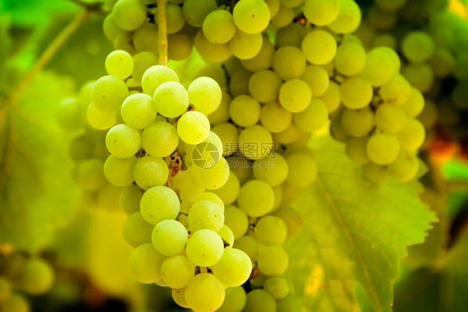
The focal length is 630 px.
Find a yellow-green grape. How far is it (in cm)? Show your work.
Position in the image: (146, 263)
Endpoints: (144, 244), (148, 283)
Apparent span = sqrt((148 - 144)^2 + (283 - 244)^2) = 39 px
Physical span ≈ 1.4 cm
Distance = focal length * physical span / apparent span = 630 * 1.4 / 39 = 22.6 cm
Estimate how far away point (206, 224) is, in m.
0.222
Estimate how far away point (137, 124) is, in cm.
23.1
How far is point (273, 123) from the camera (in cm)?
28.8
